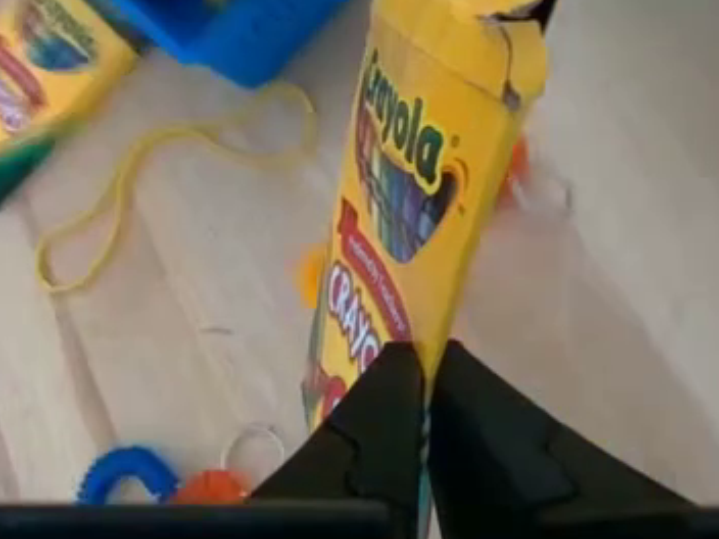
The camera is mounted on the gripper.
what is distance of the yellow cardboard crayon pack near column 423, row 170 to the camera 3.9 inches.
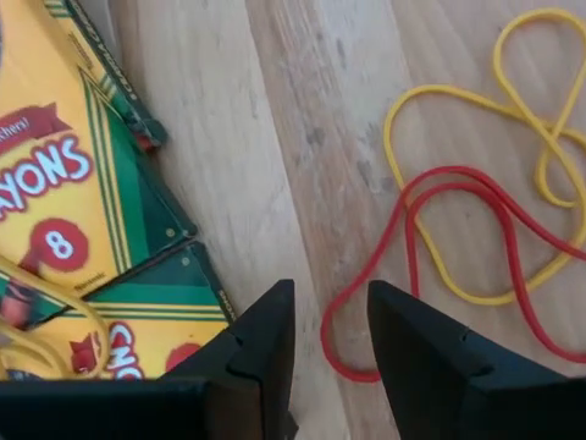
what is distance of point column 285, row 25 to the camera 5.0 inches.
